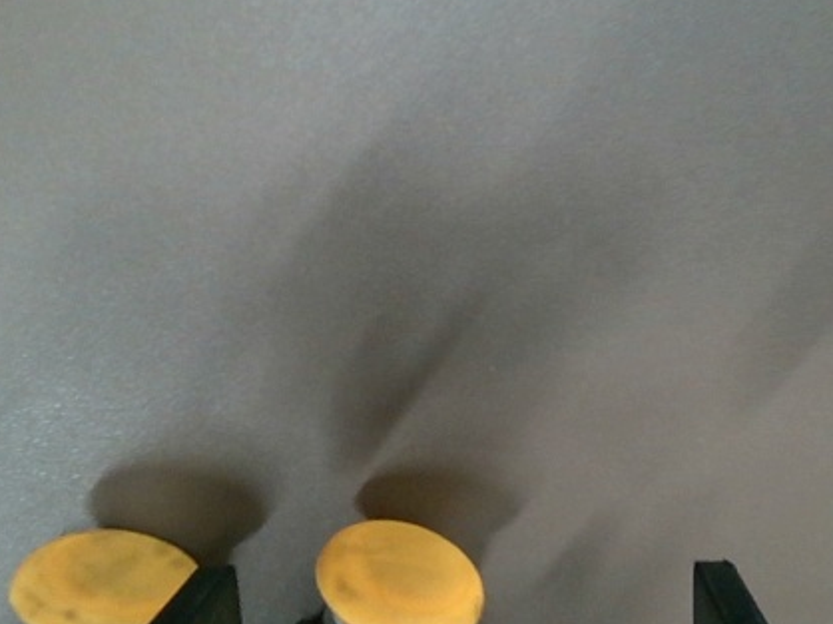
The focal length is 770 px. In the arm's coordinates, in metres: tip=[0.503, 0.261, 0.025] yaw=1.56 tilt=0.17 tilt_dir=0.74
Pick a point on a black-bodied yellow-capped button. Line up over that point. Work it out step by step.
Black-bodied yellow-capped button: at (397, 583)
Going straight down, the gripper lands at: (464, 544)
Offset right in the picture ≈ -0.015 m
Offset up in the picture ≈ -0.002 m
Picture right, in the arm's axes = (cos(yaw), sin(yaw)) = (cos(1.56), sin(1.56)) = (0.011, 1.000)
Picture up, in the arm's axes = (-sin(yaw), cos(yaw)) = (-1.000, 0.011)
Move = offset right · picture right + offset up · picture up = -0.015 · (0.011, 1.000) + (-0.002) · (-1.000, 0.011) = (0.002, -0.015) m
Goal = tip + move = (0.503, 0.261) + (0.002, -0.015) = (0.505, 0.246) m
Length of the move = √(0.002² + (-0.015)²) = 0.015 m
Already lined up (within 0.02 m)? 0.015 < 0.02, so yes
